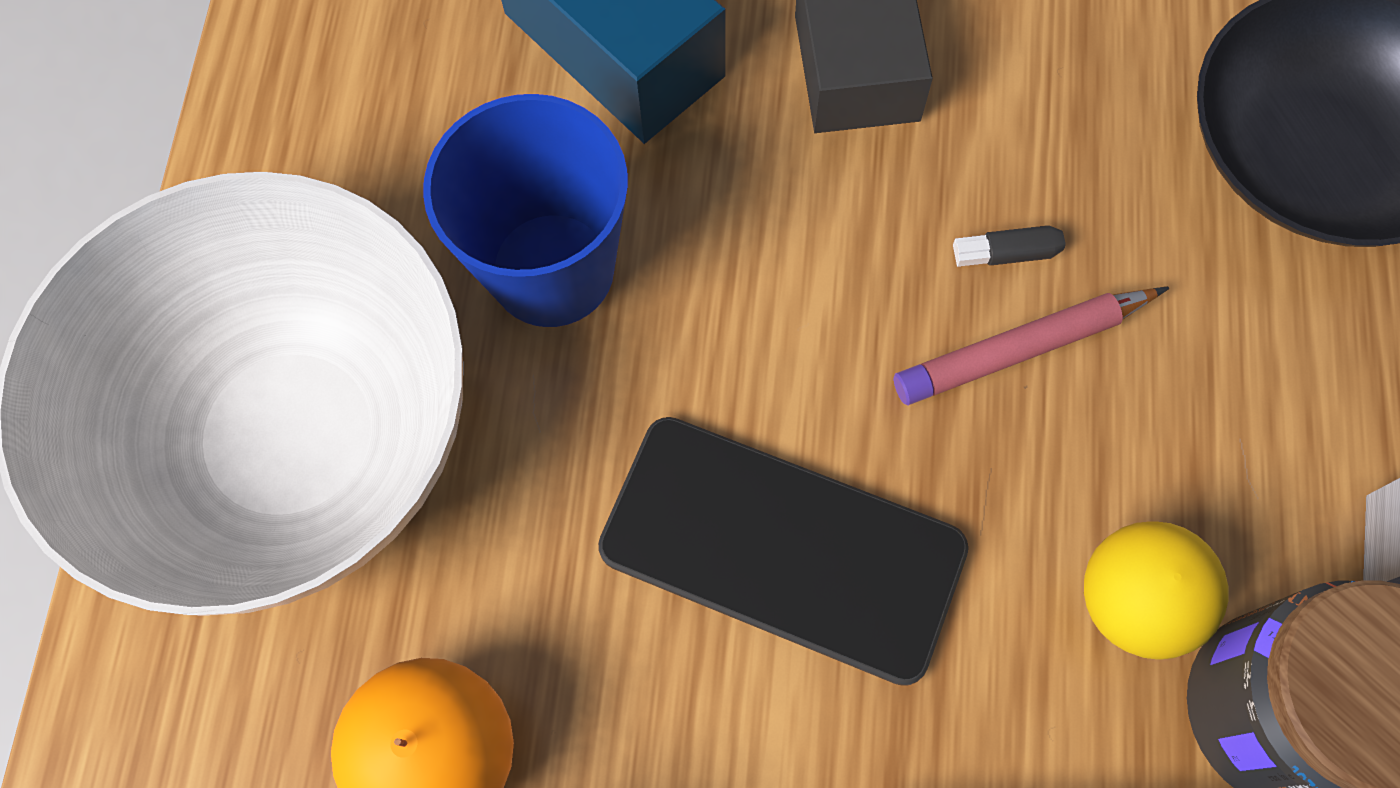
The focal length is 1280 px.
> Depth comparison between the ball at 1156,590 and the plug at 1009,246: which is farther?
plug
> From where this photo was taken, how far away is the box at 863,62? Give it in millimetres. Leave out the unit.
603
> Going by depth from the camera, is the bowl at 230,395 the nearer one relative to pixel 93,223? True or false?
True
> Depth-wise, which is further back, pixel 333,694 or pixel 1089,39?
pixel 1089,39
